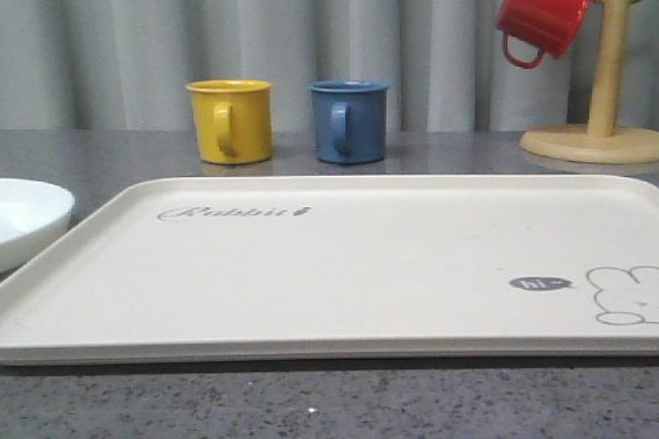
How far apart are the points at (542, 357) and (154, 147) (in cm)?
64.4
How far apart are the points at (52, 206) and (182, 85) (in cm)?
35.6
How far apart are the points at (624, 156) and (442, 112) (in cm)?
23.0
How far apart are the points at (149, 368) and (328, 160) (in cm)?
38.2
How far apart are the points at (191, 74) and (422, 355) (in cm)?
62.9
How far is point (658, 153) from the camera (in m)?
0.64
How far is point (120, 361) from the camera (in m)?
0.27
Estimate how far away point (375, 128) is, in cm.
61.3
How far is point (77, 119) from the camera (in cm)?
82.6
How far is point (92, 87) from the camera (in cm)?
82.4
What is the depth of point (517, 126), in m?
0.78
